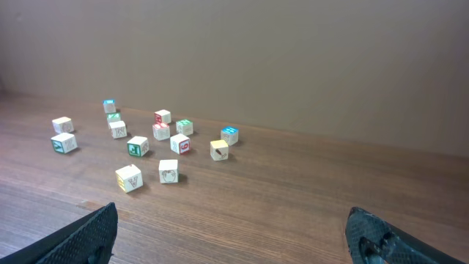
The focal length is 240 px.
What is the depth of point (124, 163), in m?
0.462
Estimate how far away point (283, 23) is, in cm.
53.0
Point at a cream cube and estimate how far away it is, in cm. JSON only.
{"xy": [129, 173], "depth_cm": 38.3}
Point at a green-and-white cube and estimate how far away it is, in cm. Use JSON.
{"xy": [64, 140], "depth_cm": 47.6}
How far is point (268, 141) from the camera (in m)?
0.570
